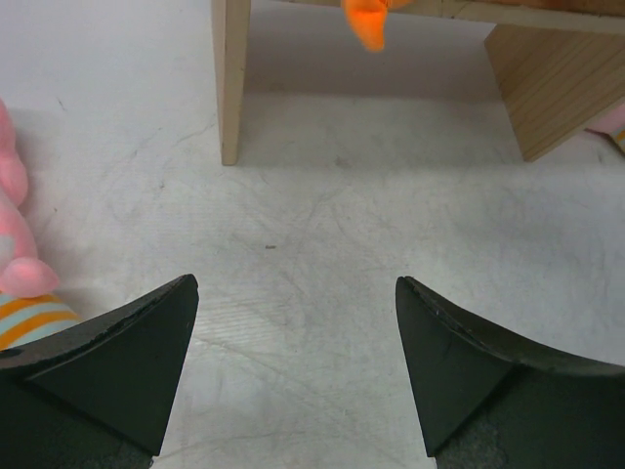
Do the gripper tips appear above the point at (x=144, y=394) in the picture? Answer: Yes.
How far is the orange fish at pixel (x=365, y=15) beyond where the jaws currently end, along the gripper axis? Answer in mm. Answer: 137 millimeters or so.
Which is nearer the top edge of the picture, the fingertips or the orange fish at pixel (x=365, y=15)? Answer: The orange fish at pixel (x=365, y=15) is closer to the top edge than the fingertips.
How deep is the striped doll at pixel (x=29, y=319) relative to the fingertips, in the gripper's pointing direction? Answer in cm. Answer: 3.5 centimeters or so.
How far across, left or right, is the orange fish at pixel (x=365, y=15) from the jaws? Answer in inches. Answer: Close to 1.3 inches to the right.
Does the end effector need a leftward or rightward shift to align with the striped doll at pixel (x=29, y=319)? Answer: From what I can see, left.
